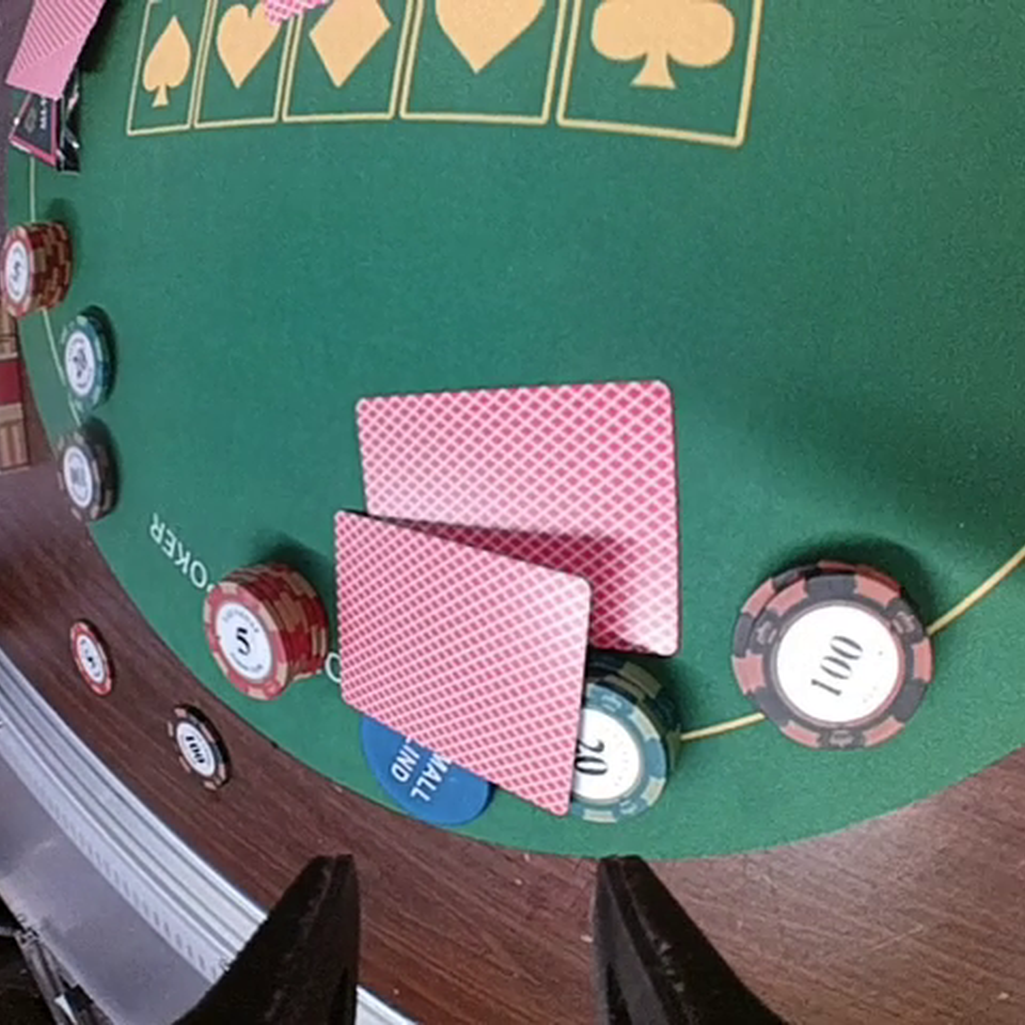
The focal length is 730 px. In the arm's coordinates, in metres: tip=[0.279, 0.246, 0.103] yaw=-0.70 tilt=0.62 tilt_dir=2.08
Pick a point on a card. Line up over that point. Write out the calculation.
Card: pixel (464, 639)
Spot straight below the gripper: (677, 673)
Gap right in the image ≈ -0.053 m
Gap up in the image ≈ 0.002 m
Image right, in the arm's axes = (cos(yaw), sin(yaw)) = (cos(-0.70), sin(-0.70)) = (0.765, -0.644)
Image up, in the arm's axes = (-sin(yaw), cos(yaw)) = (0.644, 0.765)
Move = gap right × image right + gap up × image up = -0.053 × (0.765, -0.644) + 0.002 × (0.644, 0.765) = (-0.039, 0.036) m
Goal = tip + move = (0.279, 0.246) + (-0.039, 0.036) = (0.240, 0.282) m
Distance to move = √((-0.039)² + 0.036²) = 0.053 m
Lined up already (within 0.02 m)? 0.053 ≥ 0.02, so no
